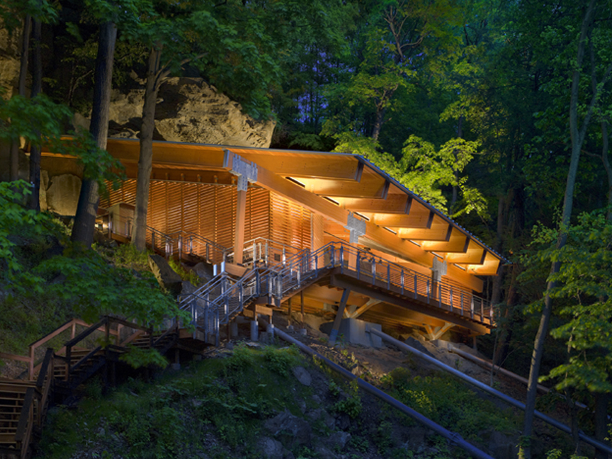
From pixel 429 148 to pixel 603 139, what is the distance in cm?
976

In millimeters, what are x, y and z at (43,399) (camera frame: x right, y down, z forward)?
(-4155, 2686, 9974)

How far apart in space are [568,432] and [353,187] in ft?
32.0

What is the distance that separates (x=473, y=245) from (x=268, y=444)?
16910mm

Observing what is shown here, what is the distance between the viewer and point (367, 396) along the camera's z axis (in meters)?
16.1

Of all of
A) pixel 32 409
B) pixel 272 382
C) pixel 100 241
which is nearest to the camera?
pixel 32 409

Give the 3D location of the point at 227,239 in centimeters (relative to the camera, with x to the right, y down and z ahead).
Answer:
(-277, 36, 2242)

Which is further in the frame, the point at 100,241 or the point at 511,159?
the point at 511,159

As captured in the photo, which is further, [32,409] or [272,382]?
[272,382]

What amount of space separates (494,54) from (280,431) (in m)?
27.4

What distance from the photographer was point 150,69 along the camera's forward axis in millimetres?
21589

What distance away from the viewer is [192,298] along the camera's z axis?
563 inches

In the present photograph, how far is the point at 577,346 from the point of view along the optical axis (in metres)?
15.4

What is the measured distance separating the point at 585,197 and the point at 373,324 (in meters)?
11.0

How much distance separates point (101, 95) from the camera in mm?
18384

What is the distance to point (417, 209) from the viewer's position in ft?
77.5

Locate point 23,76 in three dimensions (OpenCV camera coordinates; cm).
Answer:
(-881, -477, 1959)

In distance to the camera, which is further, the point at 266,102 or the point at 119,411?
the point at 266,102

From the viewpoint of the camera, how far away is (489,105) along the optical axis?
3036cm

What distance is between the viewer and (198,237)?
22659 mm

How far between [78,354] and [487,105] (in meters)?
24.0

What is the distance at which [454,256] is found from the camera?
2881cm

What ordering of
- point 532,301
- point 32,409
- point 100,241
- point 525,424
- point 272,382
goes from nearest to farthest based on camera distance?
point 32,409
point 272,382
point 525,424
point 100,241
point 532,301
